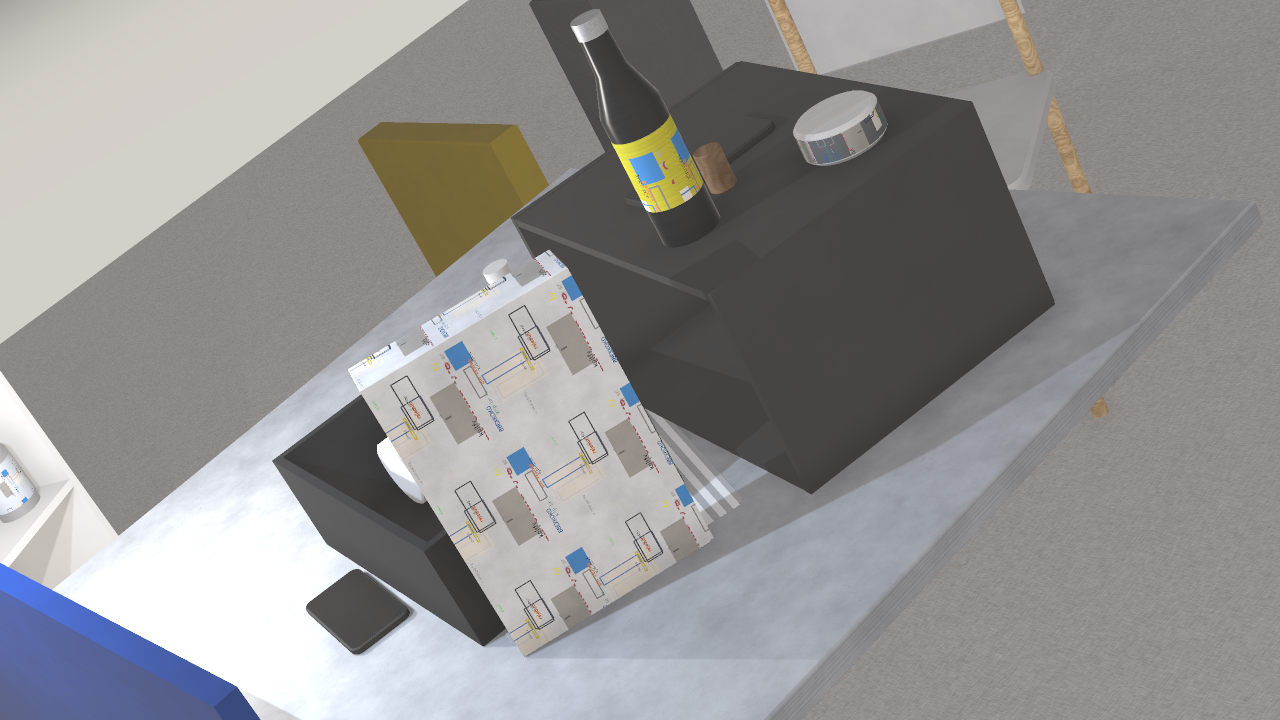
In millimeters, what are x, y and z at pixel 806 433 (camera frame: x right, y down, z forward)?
(153, 68, 1810)

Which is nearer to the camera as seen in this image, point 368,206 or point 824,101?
point 824,101

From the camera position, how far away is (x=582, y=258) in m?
2.135

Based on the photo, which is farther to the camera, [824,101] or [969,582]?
[969,582]

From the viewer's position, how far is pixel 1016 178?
120.95 inches

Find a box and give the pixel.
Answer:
(533, 451)

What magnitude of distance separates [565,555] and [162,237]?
491.5cm

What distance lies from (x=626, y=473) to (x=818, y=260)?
26.0 cm

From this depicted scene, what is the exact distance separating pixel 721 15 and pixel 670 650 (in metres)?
4.277

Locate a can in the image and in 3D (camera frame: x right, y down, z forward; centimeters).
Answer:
[840, 128], at (18.6, -21.4, 181.7)

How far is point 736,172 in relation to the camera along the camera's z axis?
1927mm

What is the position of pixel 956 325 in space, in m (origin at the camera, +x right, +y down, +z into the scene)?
(0.300, -0.033, 1.864)

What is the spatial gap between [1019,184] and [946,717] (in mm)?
838

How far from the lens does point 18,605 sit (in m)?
1.561

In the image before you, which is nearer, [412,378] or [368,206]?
[412,378]

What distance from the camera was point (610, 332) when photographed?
7.125 feet

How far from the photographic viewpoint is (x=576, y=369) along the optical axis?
173.5cm

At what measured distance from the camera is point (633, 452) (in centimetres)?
178.0

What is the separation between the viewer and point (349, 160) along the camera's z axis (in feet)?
20.450
